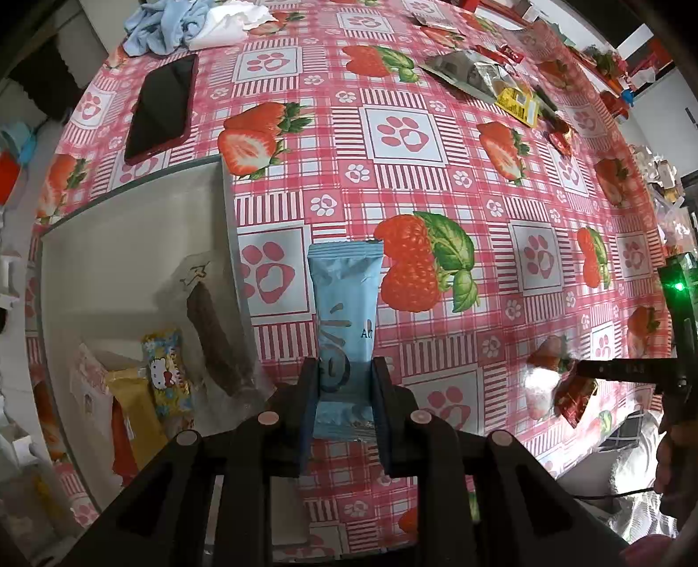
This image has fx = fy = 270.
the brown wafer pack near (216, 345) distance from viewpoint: 0.134 m
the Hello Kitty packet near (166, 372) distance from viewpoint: 0.146 m
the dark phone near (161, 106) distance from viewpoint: 0.183 m
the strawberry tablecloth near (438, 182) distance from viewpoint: 0.211 m
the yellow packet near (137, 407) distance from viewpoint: 0.125 m
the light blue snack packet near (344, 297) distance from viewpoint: 0.106 m
